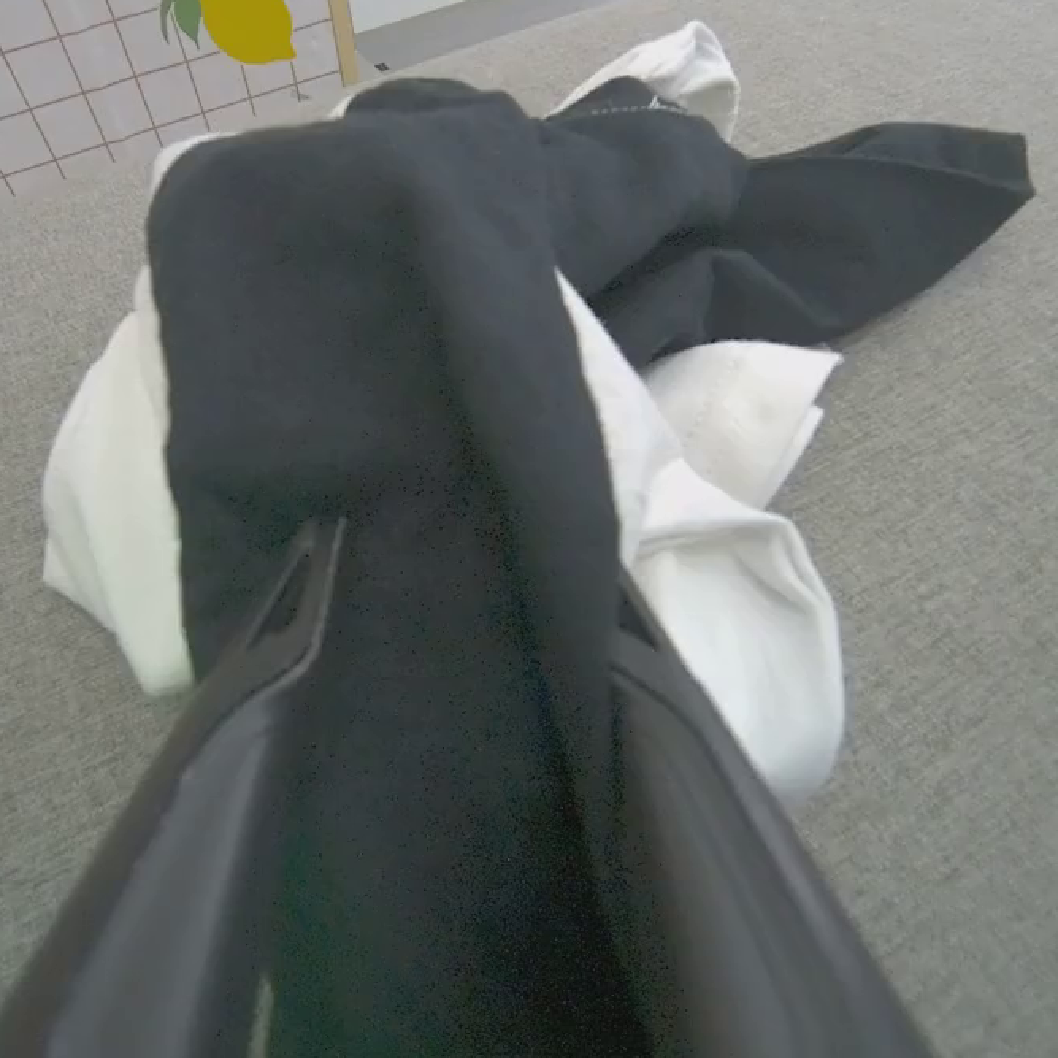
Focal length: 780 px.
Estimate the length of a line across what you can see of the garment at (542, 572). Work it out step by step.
Actual size ≈ 13.9 cm
Edge pixels: (72, 409), (837, 674)
Apparent size = sqrt((837 - 72)^2 + (674 - 409)^2) = 810 px
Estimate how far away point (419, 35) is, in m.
1.01
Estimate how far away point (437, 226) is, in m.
0.10
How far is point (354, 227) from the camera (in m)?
0.11
